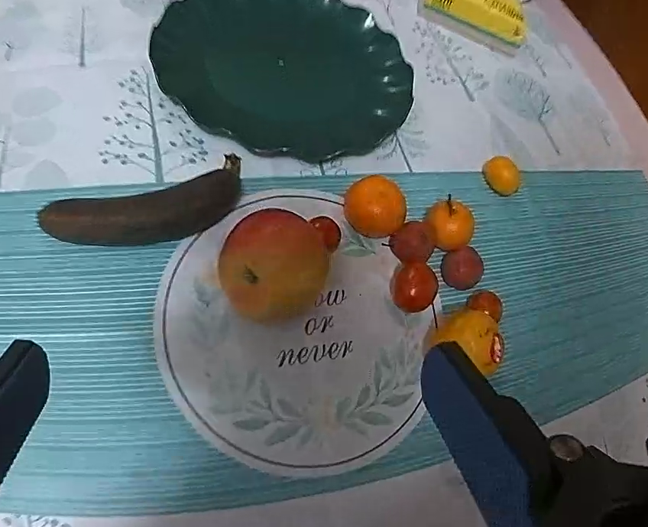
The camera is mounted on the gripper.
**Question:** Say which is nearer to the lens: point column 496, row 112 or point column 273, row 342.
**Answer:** point column 273, row 342

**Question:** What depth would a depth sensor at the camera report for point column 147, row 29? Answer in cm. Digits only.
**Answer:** 38.7

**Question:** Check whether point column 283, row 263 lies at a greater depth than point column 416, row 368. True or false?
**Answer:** false

